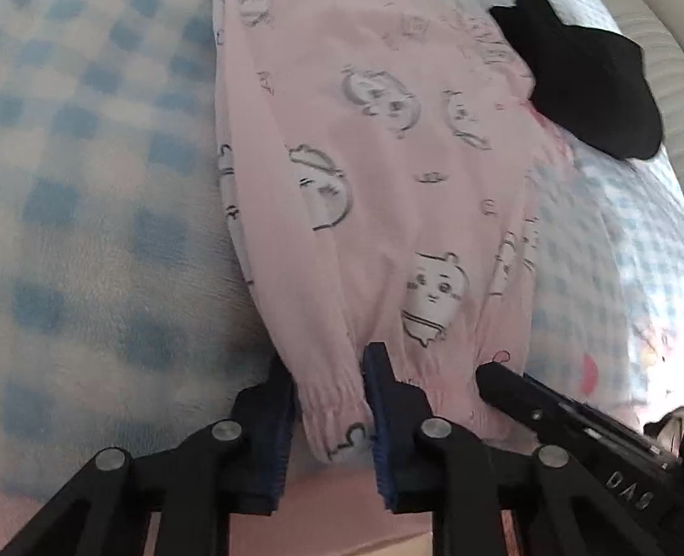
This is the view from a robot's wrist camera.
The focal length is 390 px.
Question: For this image, determine the depth of the surface at 6,310.
Answer: About 69 mm

Question: For this image, determine the depth of the black garment near 582,91.
Answer: About 389 mm

Question: For this image, determine the depth of the blue-checked blanket near 22,154.
Answer: About 77 mm

Question: For this image, determine the depth of the pink pajama pants near 368,141.
Answer: About 154 mm

Question: For this image, determine the depth of the surface at 19,96.
Answer: About 79 mm

